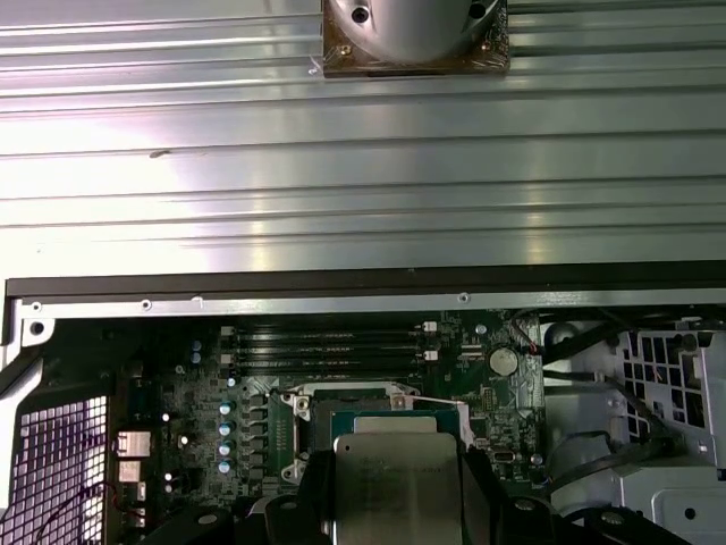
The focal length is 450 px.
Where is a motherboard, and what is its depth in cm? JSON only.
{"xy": [263, 392], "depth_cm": 33.5}
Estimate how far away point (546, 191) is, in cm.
37.4
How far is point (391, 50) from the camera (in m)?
0.369
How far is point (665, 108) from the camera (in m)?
0.375
